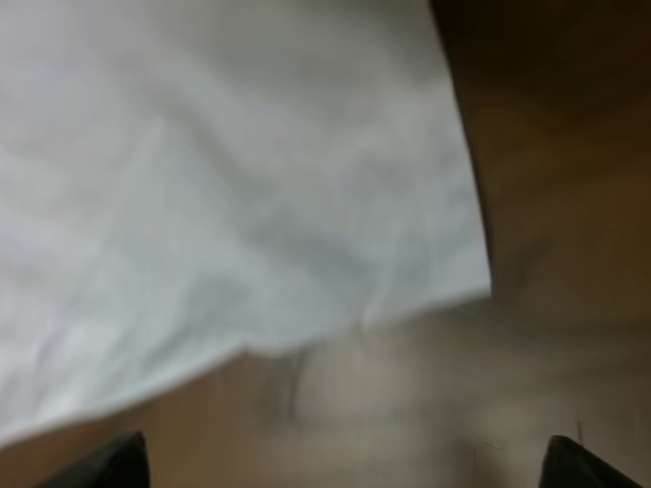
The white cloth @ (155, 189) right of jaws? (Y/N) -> N
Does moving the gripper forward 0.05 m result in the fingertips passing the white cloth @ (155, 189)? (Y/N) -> N
